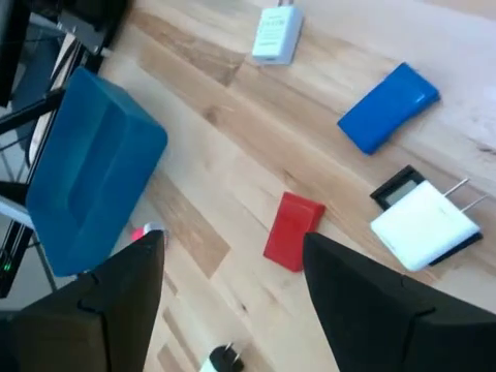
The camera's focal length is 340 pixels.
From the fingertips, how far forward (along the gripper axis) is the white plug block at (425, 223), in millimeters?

86

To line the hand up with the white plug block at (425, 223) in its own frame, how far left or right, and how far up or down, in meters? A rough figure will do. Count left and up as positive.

(-0.12, -0.04)

